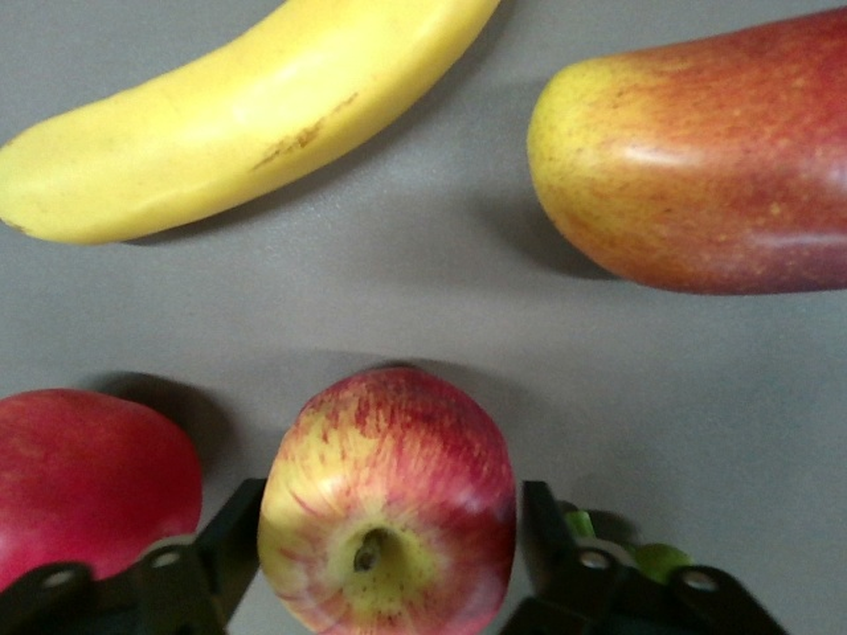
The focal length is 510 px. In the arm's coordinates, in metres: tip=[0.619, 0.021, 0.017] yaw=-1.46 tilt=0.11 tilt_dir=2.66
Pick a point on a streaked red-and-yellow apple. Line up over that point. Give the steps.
Streaked red-and-yellow apple: at (388, 502)
Where the gripper would land: (395, 517)
Error right in the picture ≈ 0.004 m
Error up in the picture ≈ 0.029 m
Picture right, in the arm's axes = (cos(yaw), sin(yaw)) = (cos(-1.46), sin(-1.46)) = (0.111, -0.994)
Picture up, in the arm's axes = (-sin(yaw), cos(yaw)) = (0.994, 0.111)
Move = error right × picture right + error up × picture up = 0.004 × (0.111, -0.994) + 0.029 × (0.994, 0.111) = (0.029, -0.001) m
Goal = tip + move = (0.619, 0.021) + (0.029, -0.001) = (0.648, 0.020) m
Length of the move = √(0.029² + (-0.001)²) = 0.029 m
Already lined up (within 0.02 m)? 0.029 ≥ 0.02, so no
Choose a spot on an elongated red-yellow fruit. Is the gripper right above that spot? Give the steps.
Elongated red-yellow fruit: at (703, 160)
Where the gripper would land: (395, 517)
Error right in the picture ≈ 0.073 m
Error up in the picture ≈ 0.104 m
Picture right, in the arm's axes = (cos(yaw), sin(yaw)) = (cos(-1.46), sin(-1.46)) = (0.111, -0.994)
Picture up, in the arm's axes = (-sin(yaw), cos(yaw)) = (0.994, 0.111)
Move = error right × picture right + error up × picture up = 0.073 × (0.111, -0.994) + 0.104 × (0.994, 0.111) = (0.111, -0.061) m
Goal = tip + move = (0.619, 0.021) + (0.111, -0.061) = (0.730, -0.040) m
Length of the move = √(0.111² + (-0.061)²) = 0.127 m
Lined up (within 0.02 m)? 0.127 ≥ 0.02, so no
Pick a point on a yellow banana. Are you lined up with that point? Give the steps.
Yellow banana: at (250, 113)
Where the gripper would land: (395, 517)
Error right in the picture ≈ -0.030 m
Error up in the picture ≈ 0.120 m
Picture right, in the arm's axes = (cos(yaw), sin(yaw)) = (cos(-1.46), sin(-1.46)) = (0.111, -0.994)
Picture up, in the arm's axes = (-sin(yaw), cos(yaw)) = (0.994, 0.111)
Move = error right × picture right + error up × picture up = -0.030 × (0.111, -0.994) + 0.120 × (0.994, 0.111) = (0.116, 0.043) m
Goal = tip + move = (0.619, 0.021) + (0.116, 0.043) = (0.735, 0.064) m
Length of the move = √(0.116² + 0.043²) = 0.124 m
Lined up (within 0.02 m)? 0.124 ≥ 0.02, so no
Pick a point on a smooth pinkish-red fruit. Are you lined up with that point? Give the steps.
Smooth pinkish-red fruit: at (81, 483)
Where the gripper would land: (395, 517)
Error right in the picture ≈ -0.078 m
Error up in the picture ≈ 0.027 m
Picture right, in the arm's axes = (cos(yaw), sin(yaw)) = (cos(-1.46), sin(-1.46)) = (0.111, -0.994)
Picture up, in the arm's axes = (-sin(yaw), cos(yaw)) = (0.994, 0.111)
Move = error right × picture right + error up × picture up = -0.078 × (0.111, -0.994) + 0.027 × (0.994, 0.111) = (0.018, 0.081) m
Goal = tip + move = (0.619, 0.021) + (0.018, 0.081) = (0.637, 0.102) m
Length of the move = √(0.018² + 0.081²) = 0.083 m
Lined up (within 0.02 m)? 0.083 ≥ 0.02, so no
